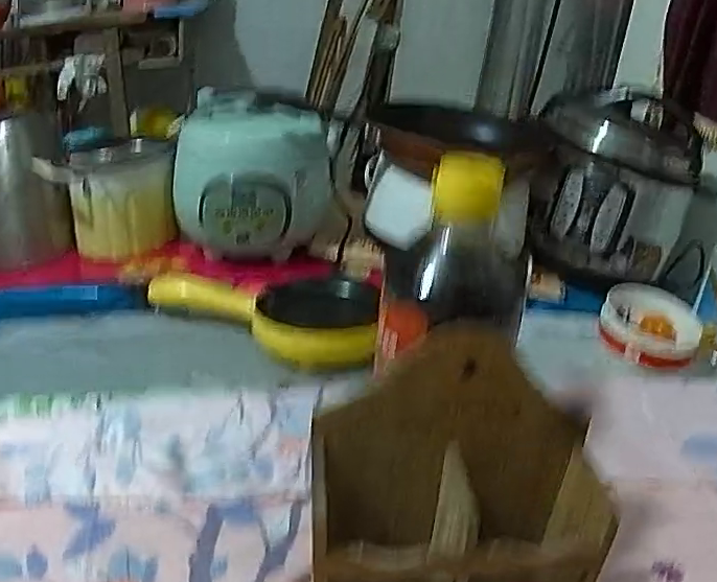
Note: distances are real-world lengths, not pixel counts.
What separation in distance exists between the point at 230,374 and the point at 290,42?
1863mm

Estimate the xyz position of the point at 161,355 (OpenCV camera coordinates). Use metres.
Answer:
(-0.211, 0.061, 0.667)

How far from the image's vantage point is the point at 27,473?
453mm

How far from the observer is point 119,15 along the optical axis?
5.579ft

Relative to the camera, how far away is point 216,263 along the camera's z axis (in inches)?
33.49

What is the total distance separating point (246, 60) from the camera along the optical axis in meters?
2.207

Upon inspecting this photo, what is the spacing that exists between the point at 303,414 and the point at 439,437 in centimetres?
24.6

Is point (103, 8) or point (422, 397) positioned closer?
point (422, 397)

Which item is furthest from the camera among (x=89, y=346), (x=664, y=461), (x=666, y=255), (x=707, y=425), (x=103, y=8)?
(x=103, y=8)

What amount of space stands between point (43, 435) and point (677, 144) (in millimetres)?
861

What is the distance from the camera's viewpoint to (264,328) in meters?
0.648

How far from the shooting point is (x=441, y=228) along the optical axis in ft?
1.026

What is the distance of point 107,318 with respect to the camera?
749mm

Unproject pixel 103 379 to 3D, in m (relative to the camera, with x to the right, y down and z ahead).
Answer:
(-0.260, 0.078, 0.619)

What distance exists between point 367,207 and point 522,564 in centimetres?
66.4

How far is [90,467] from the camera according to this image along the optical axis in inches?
18.26

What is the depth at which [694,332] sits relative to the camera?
65.7 cm

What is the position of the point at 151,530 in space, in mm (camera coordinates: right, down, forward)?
(-149, 160, 413)

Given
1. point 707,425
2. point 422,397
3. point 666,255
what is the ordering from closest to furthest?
point 422,397, point 707,425, point 666,255

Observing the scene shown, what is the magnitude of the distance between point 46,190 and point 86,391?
14.87 inches

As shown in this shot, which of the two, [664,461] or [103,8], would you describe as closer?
[664,461]

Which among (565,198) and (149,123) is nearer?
(565,198)

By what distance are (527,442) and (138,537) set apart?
274 millimetres
